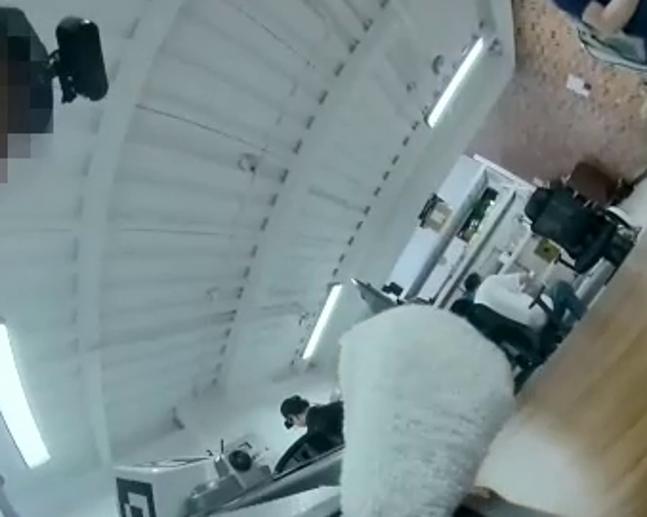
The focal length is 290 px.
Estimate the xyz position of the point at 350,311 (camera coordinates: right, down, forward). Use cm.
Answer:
(40.6, 82.8, 450.6)

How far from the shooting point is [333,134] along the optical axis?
2.847m

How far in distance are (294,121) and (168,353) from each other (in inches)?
92.43

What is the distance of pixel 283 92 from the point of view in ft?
7.402

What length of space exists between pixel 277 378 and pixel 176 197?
2920 mm

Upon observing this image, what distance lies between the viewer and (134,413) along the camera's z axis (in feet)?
8.286

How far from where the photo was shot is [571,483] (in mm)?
142

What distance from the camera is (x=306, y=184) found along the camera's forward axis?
274.5 cm

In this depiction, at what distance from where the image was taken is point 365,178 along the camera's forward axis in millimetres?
3573

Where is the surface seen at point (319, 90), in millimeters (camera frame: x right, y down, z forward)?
(-78, -1424, 2463)

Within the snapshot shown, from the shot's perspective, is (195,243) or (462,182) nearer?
(195,243)

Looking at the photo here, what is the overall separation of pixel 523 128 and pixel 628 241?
11.746 feet

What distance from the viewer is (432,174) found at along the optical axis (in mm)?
3980

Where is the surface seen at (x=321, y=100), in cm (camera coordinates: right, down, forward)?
(-5.8, -137.5, 253.6)

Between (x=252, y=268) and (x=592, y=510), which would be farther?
(x=252, y=268)

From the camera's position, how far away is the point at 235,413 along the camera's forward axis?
3.146 meters

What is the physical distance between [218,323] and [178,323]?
1.533 feet

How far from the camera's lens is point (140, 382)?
2480mm

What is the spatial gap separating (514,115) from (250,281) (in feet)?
16.949

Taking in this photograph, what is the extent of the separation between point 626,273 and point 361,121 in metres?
3.006

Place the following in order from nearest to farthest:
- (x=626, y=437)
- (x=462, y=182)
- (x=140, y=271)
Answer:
(x=626, y=437), (x=140, y=271), (x=462, y=182)

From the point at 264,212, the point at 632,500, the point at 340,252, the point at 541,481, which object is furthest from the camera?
the point at 340,252

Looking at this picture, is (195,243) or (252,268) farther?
(252,268)
